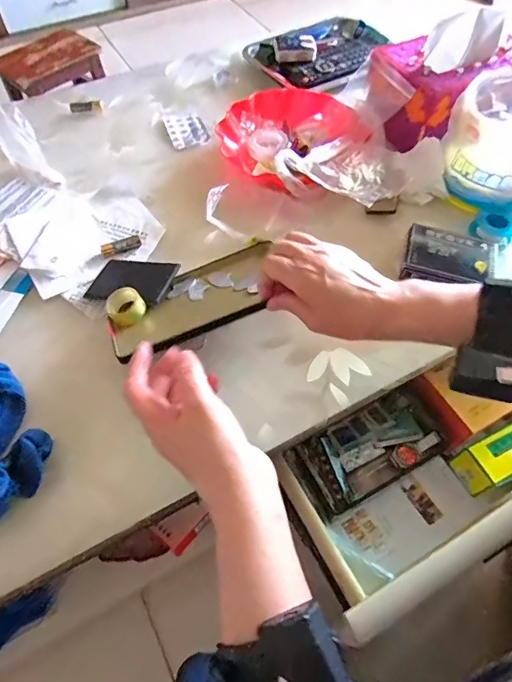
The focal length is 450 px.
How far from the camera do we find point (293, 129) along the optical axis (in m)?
0.67

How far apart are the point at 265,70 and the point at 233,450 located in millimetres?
702

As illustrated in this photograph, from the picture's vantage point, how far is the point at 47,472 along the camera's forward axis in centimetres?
40.0

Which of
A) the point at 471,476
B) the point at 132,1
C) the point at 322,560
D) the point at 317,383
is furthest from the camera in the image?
the point at 132,1

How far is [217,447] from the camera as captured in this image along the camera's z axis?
11.00 inches

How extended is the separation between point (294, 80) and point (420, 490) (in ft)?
2.21

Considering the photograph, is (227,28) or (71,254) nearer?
(71,254)

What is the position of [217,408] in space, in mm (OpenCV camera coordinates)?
(-25, 45, 294)

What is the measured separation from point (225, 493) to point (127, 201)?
1.509ft

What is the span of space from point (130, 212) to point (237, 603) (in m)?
0.49

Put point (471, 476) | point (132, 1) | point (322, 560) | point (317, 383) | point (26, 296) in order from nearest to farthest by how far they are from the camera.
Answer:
1. point (317, 383)
2. point (26, 296)
3. point (322, 560)
4. point (471, 476)
5. point (132, 1)

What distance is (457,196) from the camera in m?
0.59

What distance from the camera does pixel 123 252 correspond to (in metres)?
0.54

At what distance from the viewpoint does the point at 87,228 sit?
0.56 metres

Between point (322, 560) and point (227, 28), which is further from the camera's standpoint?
point (227, 28)

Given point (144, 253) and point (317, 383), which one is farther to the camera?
point (144, 253)

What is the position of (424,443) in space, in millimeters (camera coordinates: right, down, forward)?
(237, 144, 633)

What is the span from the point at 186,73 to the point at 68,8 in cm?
149.3

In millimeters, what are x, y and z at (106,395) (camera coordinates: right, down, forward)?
(-153, 57, 458)

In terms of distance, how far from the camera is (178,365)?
370 millimetres

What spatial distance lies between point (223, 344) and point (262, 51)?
0.58 m

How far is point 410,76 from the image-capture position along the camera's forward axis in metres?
0.58

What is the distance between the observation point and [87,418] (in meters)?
0.44
